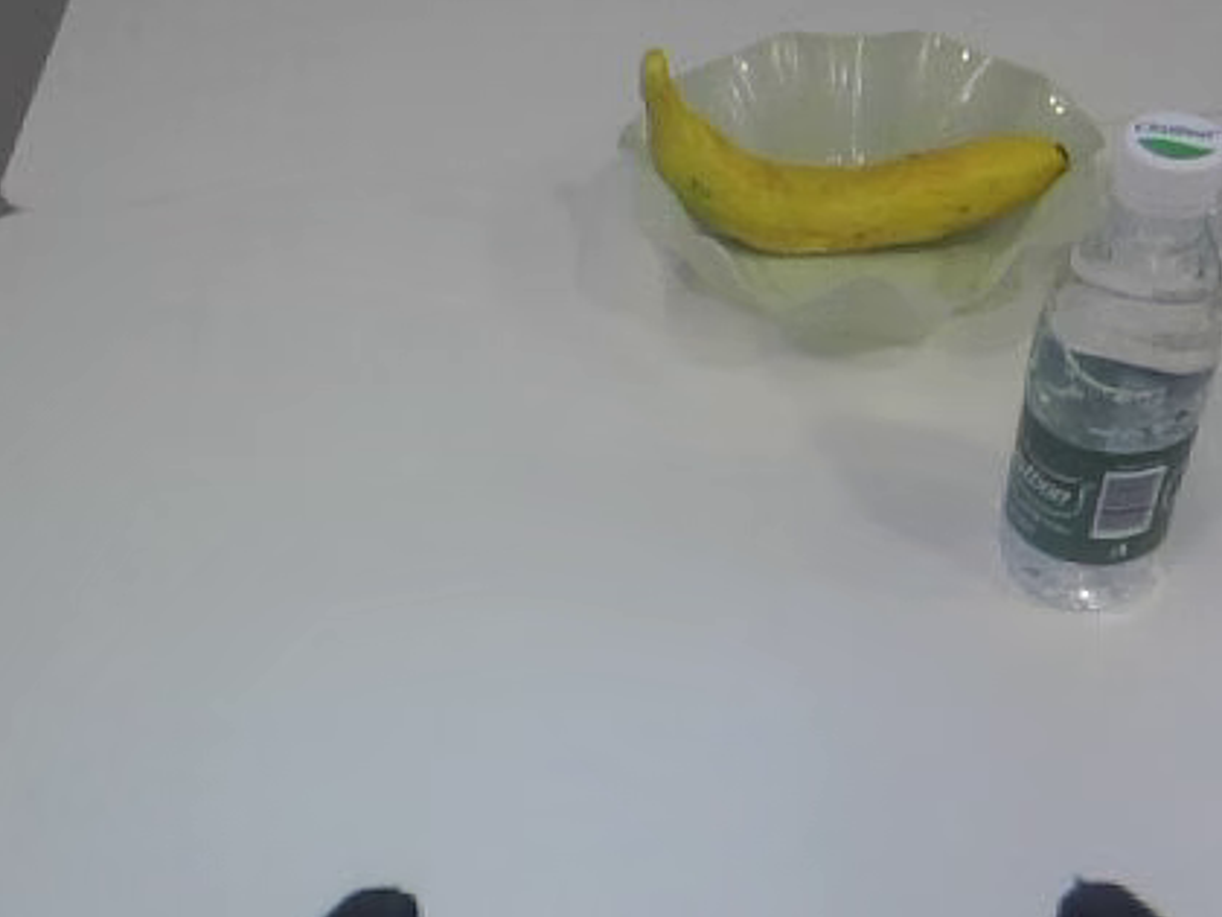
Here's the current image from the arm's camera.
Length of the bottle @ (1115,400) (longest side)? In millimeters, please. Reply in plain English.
Taking its longest dimension, the bottle @ (1115,400) measures about 178 mm.

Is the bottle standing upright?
Yes, it is upright.

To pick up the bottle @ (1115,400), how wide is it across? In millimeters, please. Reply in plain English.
Edge to edge, the bottle @ (1115,400) spans 58 mm.

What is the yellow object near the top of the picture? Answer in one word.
Banana

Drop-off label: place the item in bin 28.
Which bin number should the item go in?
The item should go in bin 28.

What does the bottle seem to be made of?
The bottle seems to be made of clear plastic.

